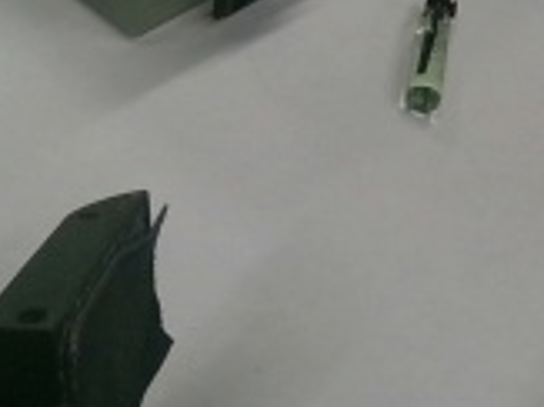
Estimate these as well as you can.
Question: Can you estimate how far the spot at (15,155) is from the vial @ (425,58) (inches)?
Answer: 4.7 in

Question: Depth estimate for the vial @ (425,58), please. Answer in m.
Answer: 0.214 m

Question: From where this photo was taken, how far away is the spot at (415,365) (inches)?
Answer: 6.3 in

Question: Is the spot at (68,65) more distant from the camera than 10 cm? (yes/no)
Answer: yes

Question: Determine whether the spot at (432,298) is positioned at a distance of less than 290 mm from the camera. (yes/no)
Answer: yes

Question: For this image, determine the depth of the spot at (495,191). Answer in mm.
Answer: 199 mm

